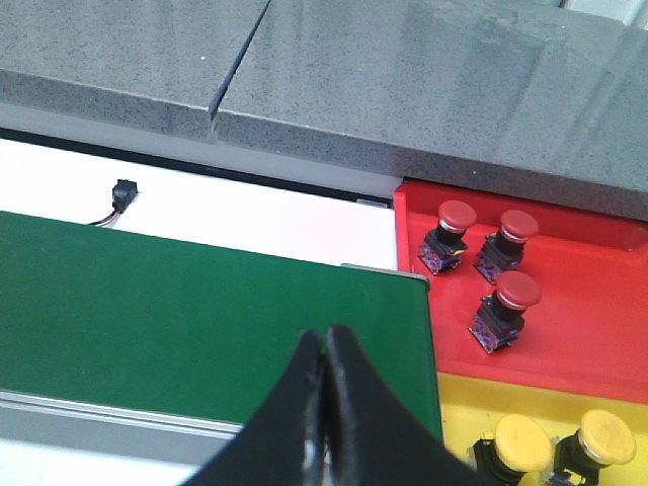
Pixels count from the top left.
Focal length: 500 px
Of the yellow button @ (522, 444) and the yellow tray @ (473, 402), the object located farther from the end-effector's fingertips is the yellow tray.
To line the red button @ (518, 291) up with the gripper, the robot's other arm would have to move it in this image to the left.
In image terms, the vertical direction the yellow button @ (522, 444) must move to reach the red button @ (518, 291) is up.
